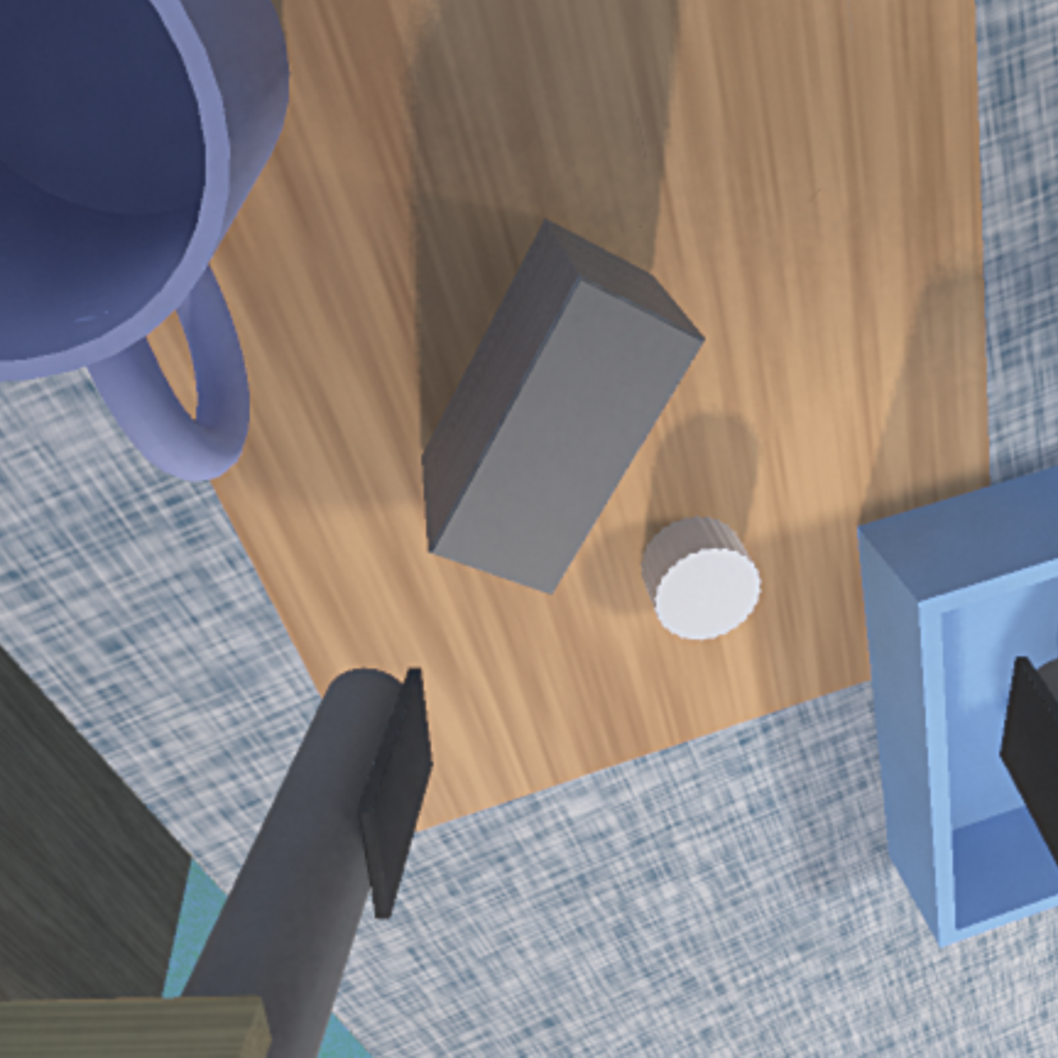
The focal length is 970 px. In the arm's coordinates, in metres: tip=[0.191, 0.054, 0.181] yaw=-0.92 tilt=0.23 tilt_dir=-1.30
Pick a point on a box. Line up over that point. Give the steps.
Box: at (552, 410)
Going straight down, the gripper lands at: (587, 411)
Offset right in the picture ≈ -0.008 m
Offset up in the picture ≈ 0.001 m
Picture right, in the arm's axes = (cos(yaw), sin(yaw)) = (cos(-0.92), sin(-0.92)) = (0.606, -0.796)
Picture up, in the arm's axes = (-sin(yaw), cos(yaw)) = (0.796, 0.606)
Move = offset right × picture right + offset up × picture up = -0.008 × (0.606, -0.796) + 0.001 × (0.796, 0.606) = (-0.004, 0.007) m
New position = tip + move = (0.191, 0.054) + (-0.004, 0.007) = (0.187, 0.061) m
Length of the move = √((-0.004)² + 0.007²) = 0.008 m
Already lined up (within 0.02 m)? 0.008 < 0.02, so yes
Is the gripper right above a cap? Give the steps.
Cap: at (699, 579)
Going straight down, the gripper lands at: (587, 411)
Offset right in the picture ≈ 0.034 m
Offset up in the picture ≈ -0.070 m
Picture right, in the arm's axes = (cos(yaw), sin(yaw)) = (cos(-0.92), sin(-0.92)) = (0.606, -0.796)
Picture up, in the arm's axes = (-sin(yaw), cos(yaw)) = (0.796, 0.606)
Move = offset right × picture right + offset up × picture up = 0.034 × (0.606, -0.796) + (-0.070) × (0.796, 0.606) = (-0.035, -0.069) m
New position = tip + move = (0.191, 0.054) + (-0.035, -0.069) = (0.156, -0.015) m
Length of the move = √((-0.035)² + (-0.069)²) = 0.077 m
Lined up (within 0.02 m)? 0.077 ≥ 0.02, so no
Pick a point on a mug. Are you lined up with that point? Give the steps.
Mug: at (64, 143)
Going straight down, the gripper lands at: (587, 411)
Offset right in the picture ≈ -0.100 m
Offset up in the picture ≈ 0.051 m
Picture right, in the arm's axes = (cos(yaw), sin(yaw)) = (cos(-0.92), sin(-0.92)) = (0.606, -0.796)
Picture up, in the arm's axes = (-sin(yaw), cos(yaw)) = (0.796, 0.606)
Move = offset right × picture right + offset up × picture up = -0.100 × (0.606, -0.796) + 0.051 × (0.796, 0.606) = (-0.020, 0.111) m
New position = tip + move = (0.191, 0.054) + (-0.020, 0.111) = (0.171, 0.165) m
Length of the move = √((-0.020)² + 0.111²) = 0.113 m
Lined up (within 0.02 m)? 0.113 ≥ 0.02, so no
